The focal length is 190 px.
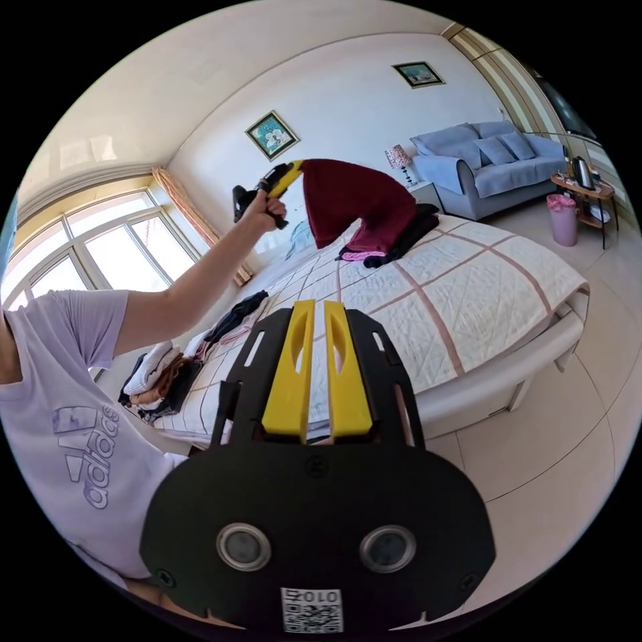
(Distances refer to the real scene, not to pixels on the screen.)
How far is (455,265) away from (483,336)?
0.551 ft

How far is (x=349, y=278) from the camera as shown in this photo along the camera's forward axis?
584mm

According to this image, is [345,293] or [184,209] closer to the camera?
[345,293]

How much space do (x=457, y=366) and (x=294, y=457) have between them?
0.272m

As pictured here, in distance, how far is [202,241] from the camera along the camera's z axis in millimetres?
2139

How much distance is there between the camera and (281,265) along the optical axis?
1807 millimetres

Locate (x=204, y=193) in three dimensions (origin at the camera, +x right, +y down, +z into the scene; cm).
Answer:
(-167.6, -193.8, 199.1)

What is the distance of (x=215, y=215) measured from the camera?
2190mm

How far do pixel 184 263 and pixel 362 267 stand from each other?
2625mm

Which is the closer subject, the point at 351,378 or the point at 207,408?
the point at 351,378

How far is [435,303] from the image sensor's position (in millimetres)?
276

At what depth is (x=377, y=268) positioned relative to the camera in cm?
52.0

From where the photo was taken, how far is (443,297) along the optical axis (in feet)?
0.889

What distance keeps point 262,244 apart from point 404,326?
2.553 meters

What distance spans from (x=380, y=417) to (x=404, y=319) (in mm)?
269

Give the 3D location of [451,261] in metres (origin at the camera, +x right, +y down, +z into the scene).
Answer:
(0.271, -0.137, 0.318)

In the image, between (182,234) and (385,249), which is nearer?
(385,249)

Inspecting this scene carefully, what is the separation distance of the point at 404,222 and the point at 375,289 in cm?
23.9

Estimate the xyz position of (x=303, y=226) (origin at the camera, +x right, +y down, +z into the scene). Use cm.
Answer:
(-19.4, -114.7, 194.8)

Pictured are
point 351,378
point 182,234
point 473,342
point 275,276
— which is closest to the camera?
point 351,378

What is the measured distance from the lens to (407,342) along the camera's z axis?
0.271 meters

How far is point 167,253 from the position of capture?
192.0 cm

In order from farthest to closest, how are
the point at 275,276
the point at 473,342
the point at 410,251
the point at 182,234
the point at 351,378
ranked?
the point at 182,234
the point at 275,276
the point at 410,251
the point at 473,342
the point at 351,378
